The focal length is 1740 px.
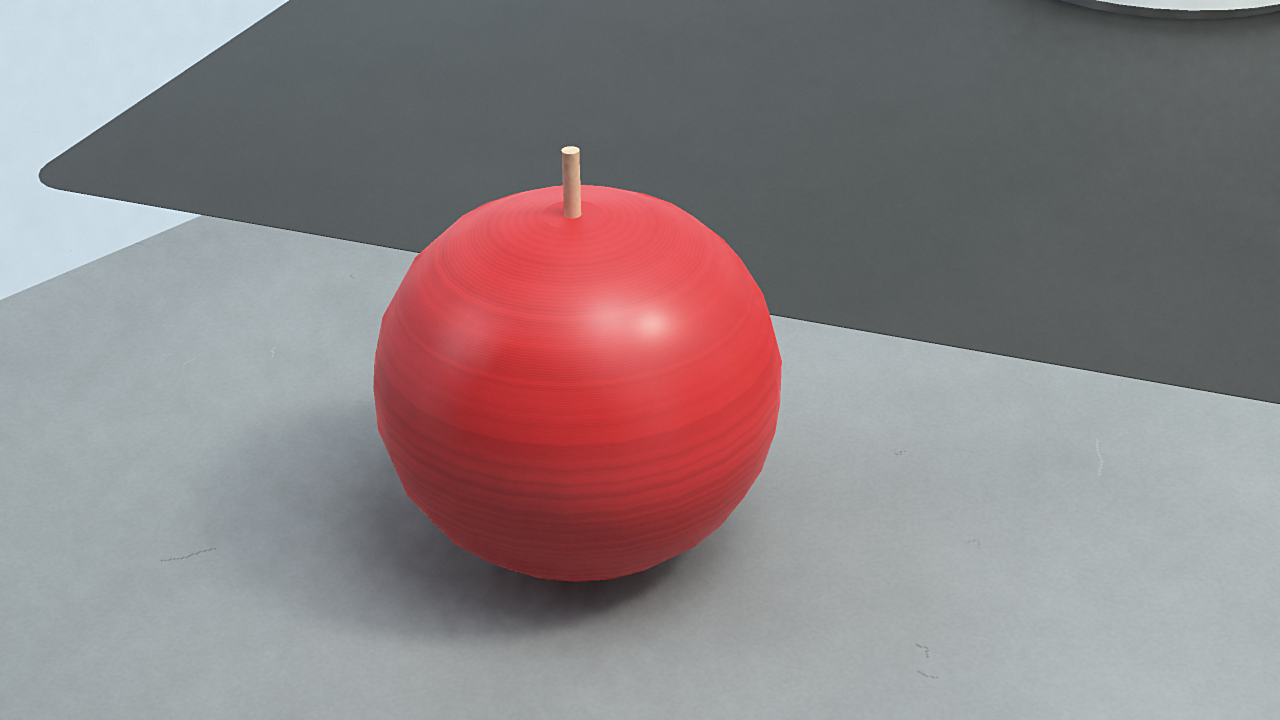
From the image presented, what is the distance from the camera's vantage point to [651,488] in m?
0.24

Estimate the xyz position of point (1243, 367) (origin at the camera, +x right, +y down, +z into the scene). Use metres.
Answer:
(0.111, 0.001, 0.319)

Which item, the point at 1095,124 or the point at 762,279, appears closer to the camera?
the point at 762,279

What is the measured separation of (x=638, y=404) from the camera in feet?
0.78

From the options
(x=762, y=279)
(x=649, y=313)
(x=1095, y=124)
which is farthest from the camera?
(x=1095, y=124)

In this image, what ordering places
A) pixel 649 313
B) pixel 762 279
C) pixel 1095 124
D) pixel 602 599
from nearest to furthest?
pixel 649 313, pixel 602 599, pixel 762 279, pixel 1095 124

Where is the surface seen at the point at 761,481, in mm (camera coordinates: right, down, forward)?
(20, 20, 292)

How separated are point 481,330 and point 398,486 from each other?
0.200 ft

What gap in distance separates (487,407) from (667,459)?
0.084ft

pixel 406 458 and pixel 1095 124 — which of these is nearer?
pixel 406 458

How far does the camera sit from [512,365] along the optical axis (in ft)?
0.78

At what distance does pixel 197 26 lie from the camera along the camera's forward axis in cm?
268.0

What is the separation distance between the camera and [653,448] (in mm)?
239

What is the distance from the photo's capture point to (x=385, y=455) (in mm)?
299

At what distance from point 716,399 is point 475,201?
150 mm

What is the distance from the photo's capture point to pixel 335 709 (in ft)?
0.81

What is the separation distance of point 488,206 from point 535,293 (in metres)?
0.03

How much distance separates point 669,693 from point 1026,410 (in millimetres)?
96

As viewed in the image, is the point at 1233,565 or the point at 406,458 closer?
the point at 406,458

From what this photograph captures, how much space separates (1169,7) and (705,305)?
266 mm

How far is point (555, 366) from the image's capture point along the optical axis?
0.23 m

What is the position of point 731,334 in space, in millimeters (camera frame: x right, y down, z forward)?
(13, -4, 246)

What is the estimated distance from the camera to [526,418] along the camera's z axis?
23.6 centimetres
